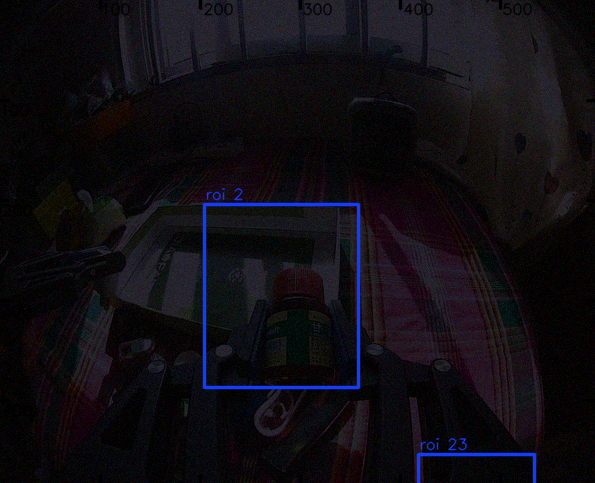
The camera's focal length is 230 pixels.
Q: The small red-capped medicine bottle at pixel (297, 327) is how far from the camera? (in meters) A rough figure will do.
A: 0.09m
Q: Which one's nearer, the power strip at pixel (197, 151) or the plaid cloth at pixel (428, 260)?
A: the plaid cloth
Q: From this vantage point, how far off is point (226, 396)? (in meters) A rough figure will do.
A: 0.07m
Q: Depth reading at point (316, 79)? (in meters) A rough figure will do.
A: 0.41m
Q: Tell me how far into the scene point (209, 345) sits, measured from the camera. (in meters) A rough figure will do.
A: 0.17m
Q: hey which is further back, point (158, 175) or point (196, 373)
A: point (158, 175)
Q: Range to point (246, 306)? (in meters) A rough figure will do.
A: 0.20m
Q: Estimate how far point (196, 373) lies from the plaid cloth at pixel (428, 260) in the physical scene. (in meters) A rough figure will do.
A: 0.24m
